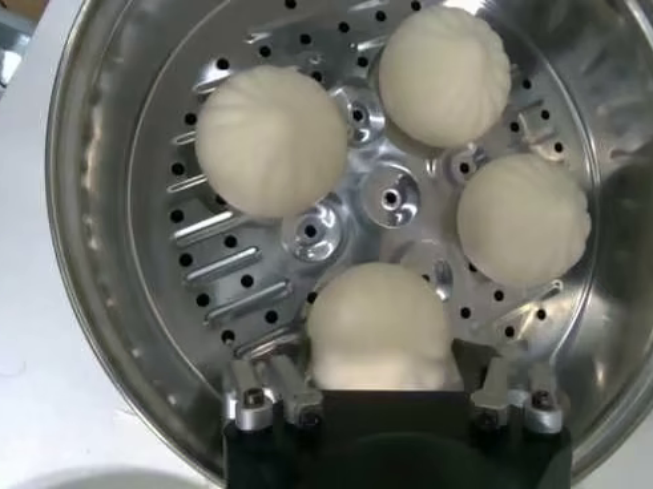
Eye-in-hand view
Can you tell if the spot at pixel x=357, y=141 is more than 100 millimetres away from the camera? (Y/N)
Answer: Y.
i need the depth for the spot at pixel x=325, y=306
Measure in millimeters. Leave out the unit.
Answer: 241
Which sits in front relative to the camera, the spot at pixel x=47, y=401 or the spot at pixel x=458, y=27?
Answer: spot at pixel x=458, y=27
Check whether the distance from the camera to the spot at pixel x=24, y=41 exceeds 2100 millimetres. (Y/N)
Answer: N.
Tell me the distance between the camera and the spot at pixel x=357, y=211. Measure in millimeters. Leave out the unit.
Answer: 250
